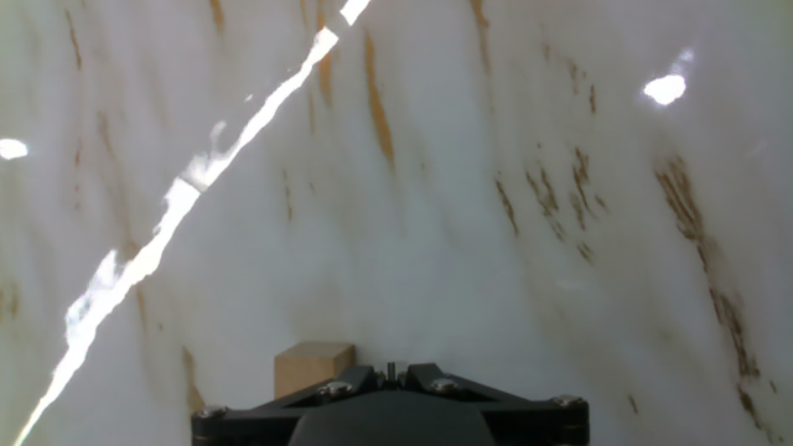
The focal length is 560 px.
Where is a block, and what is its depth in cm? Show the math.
Position in the image: (312, 361)
Opposite edges: (274, 376), (354, 346)
Apparent size = sqrt((354 - 274)**2 + (376 - 346)**2) = 85 px
True size ~ 4.1 cm
Depth = focal length * true size / apparent size = 560 * 4.1 / 85 = 27.0 cm
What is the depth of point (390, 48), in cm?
29.0
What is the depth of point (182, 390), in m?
0.306
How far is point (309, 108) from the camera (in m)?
0.298
